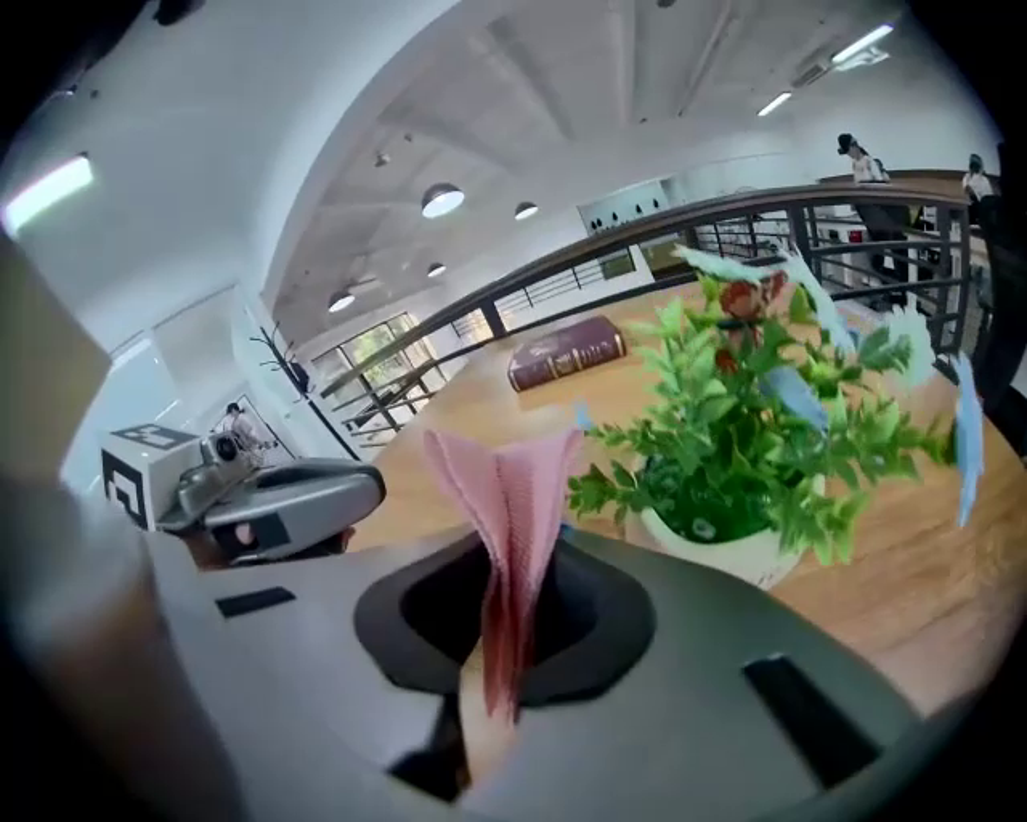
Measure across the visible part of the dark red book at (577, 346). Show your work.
Actual size ≈ 21.4 cm
Opposite edges: (508, 371), (618, 332)
Size in pixels = sqrt((618 - 508)^2 + (371 - 332)^2) = 117 px
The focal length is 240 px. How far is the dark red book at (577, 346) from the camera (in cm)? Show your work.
Distance from the camera = focal length * actual size / size in pixels = 240 * 21.4 / 117 = 43.9 cm
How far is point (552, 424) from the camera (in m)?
0.341
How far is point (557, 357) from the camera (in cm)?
43.1
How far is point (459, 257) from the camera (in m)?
5.373
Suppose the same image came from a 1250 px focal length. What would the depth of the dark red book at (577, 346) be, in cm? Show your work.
Distance from the camera = focal length * actual size / size in pixels = 1250 * 21.4 / 117 = 228.6 cm
